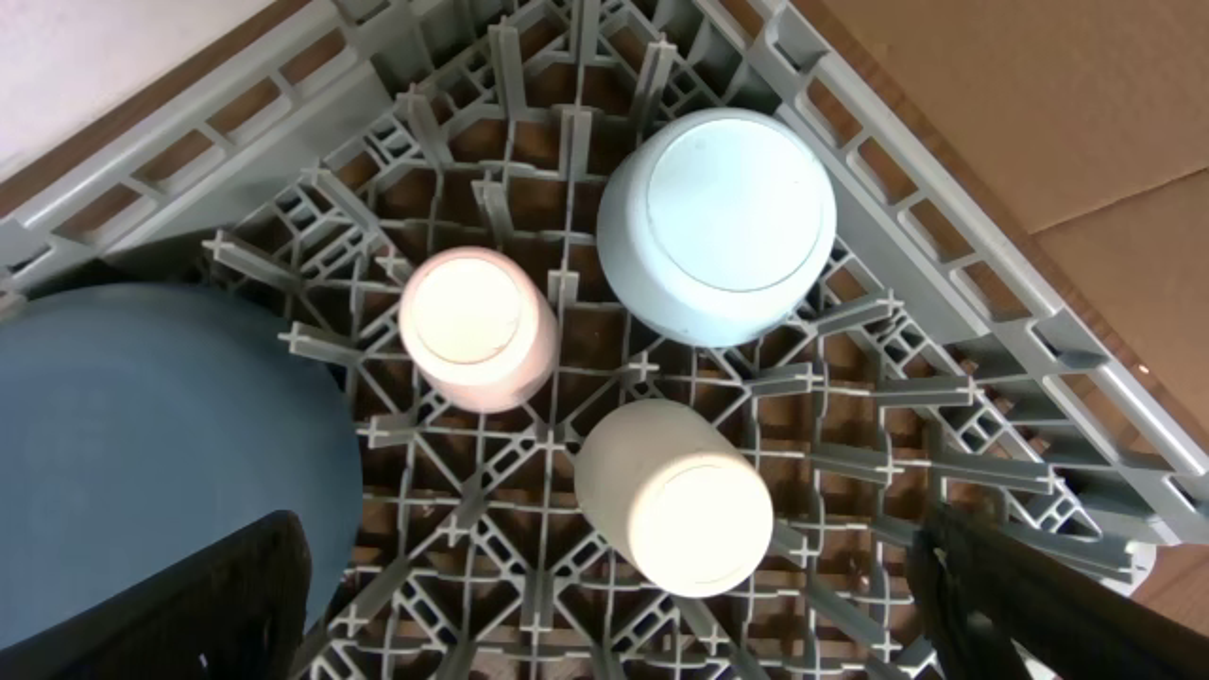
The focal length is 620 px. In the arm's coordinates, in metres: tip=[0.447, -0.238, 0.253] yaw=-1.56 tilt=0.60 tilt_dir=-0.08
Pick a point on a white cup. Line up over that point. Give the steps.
White cup: at (669, 490)
Spot straight below the gripper: (572, 478)
Offset right in the image ~ 0.034 m
Offset up in the image ~ 0.001 m
Image right, in the arm's axes = (cos(yaw), sin(yaw)) = (cos(-1.56), sin(-1.56)) = (0.011, -1.000)
Image up, in the arm's axes = (-sin(yaw), cos(yaw)) = (1.000, 0.011)
Move = offset right * image right + offset up * image up = 0.034 * (0.011, -1.000) + 0.001 * (1.000, 0.011) = (0.001, -0.034) m
New position = tip + move = (0.447, -0.238) + (0.001, -0.034) = (0.448, -0.272) m
Distance to move = sqrt(0.001**2 + (-0.034)**2) = 0.034 m
Already lined up (within 0.02 m)? 0.034 >= 0.02, so no
